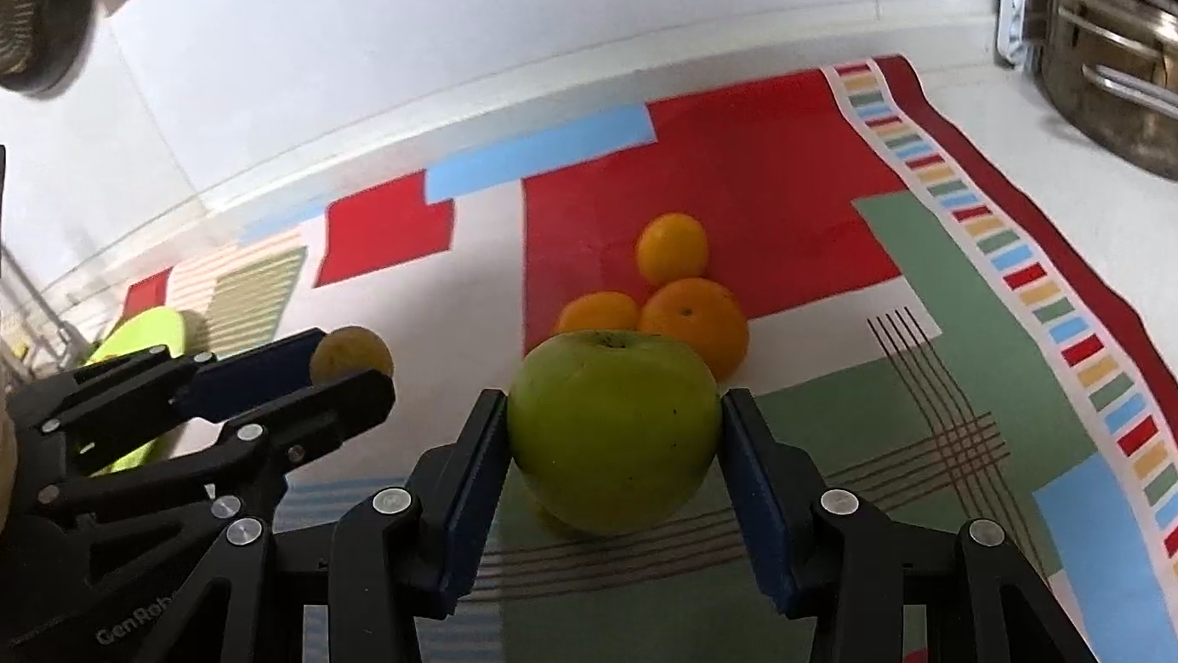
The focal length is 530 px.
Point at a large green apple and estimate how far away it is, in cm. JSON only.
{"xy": [613, 417], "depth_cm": 9.8}
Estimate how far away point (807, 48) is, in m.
0.34
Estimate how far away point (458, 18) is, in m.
0.32
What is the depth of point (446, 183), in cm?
34.2
